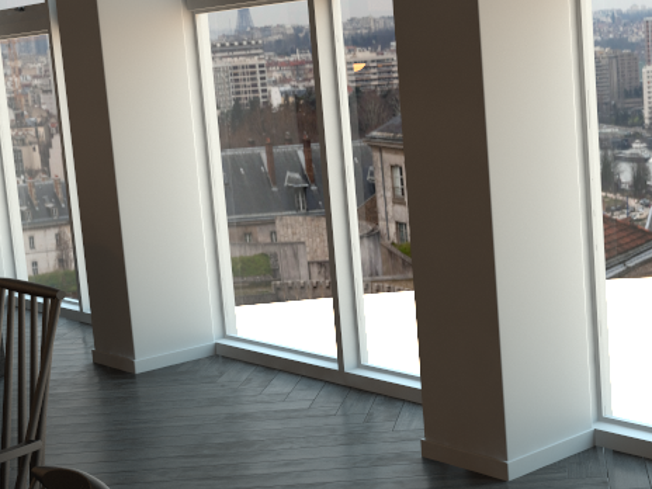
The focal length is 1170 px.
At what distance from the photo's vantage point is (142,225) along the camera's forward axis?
21.1 ft

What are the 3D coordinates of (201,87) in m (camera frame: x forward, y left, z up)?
(6.58, 0.63, 0.84)

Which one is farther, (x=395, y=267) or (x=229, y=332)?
(x=229, y=332)

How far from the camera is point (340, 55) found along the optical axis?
5536mm

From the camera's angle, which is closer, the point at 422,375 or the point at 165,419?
the point at 422,375

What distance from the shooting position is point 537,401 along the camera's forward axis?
13.8 feet

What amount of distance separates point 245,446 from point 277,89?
6.23 feet

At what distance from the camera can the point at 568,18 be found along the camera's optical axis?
4183 mm

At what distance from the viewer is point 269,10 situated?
5966 millimetres

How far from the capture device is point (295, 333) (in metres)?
6.20

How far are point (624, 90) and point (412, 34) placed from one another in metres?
0.79

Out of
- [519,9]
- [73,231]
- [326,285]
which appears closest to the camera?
[519,9]

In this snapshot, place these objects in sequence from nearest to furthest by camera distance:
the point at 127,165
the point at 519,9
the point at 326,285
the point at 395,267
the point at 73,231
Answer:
1. the point at 519,9
2. the point at 395,267
3. the point at 326,285
4. the point at 127,165
5. the point at 73,231

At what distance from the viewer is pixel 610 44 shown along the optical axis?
4168 mm

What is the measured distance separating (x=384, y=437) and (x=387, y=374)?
29.8 inches

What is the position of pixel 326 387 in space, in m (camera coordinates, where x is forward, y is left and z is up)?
(5.73, -0.02, -0.68)

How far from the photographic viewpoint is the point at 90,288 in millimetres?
6752

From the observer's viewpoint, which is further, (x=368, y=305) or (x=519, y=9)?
(x=368, y=305)

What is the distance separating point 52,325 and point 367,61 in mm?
2885

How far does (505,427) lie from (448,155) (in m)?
0.99

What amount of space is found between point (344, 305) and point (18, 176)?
3823 mm

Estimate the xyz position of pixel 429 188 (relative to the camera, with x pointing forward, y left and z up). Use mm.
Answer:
(4291, -377, 202)

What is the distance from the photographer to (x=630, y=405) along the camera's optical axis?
14.3 ft
